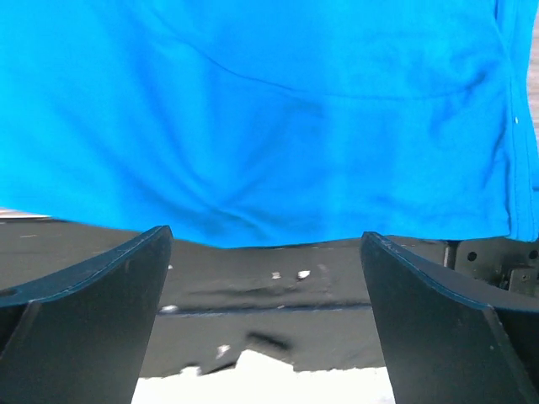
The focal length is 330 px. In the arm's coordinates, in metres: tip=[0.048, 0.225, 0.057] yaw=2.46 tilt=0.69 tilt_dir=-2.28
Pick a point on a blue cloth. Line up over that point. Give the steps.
Blue cloth: at (234, 122)
Where the gripper would land: (264, 220)
Offset right in the picture ≈ -0.016 m
Offset up in the picture ≈ 0.055 m
Picture right, in the arm's axes = (cos(yaw), sin(yaw)) = (cos(2.46), sin(2.46)) = (-0.777, 0.630)
Picture up, in the arm's axes = (-sin(yaw), cos(yaw)) = (-0.630, -0.777)
Move = offset right × picture right + offset up × picture up = -0.016 × (-0.777, 0.630) + 0.055 × (-0.630, -0.777) = (-0.022, -0.053) m
Goal = tip + move = (0.048, 0.225) + (-0.022, -0.053) = (0.026, 0.172) m
Length of the move = √((-0.022)² + (-0.053)²) = 0.057 m
Lined up already (within 0.02 m)? 0.057 ≥ 0.02, so no
